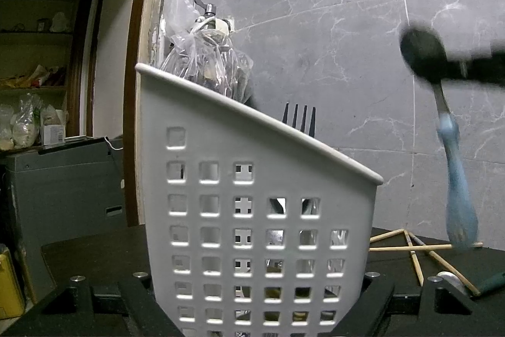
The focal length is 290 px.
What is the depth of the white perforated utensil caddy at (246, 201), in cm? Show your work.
True span ~ 7.4 cm
Edges: (143, 203), (375, 200)
Apparent span = sqrt((375 - 143)**2 + (203 - 200)**2) = 232 px
Distance from the camera = focal length * true span / apparent span = 290 * 7.4 / 232 = 9.2 cm
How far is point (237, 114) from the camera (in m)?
0.081
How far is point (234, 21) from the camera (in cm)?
67.2
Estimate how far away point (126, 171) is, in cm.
84.9
